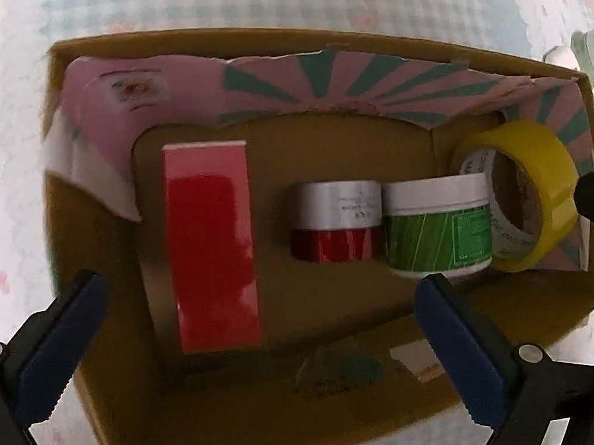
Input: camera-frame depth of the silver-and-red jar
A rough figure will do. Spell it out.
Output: Eighteen centimetres
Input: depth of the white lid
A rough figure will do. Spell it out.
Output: Seventeen centimetres
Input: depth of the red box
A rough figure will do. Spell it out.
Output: Sixteen centimetres
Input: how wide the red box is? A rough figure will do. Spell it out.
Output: Four centimetres
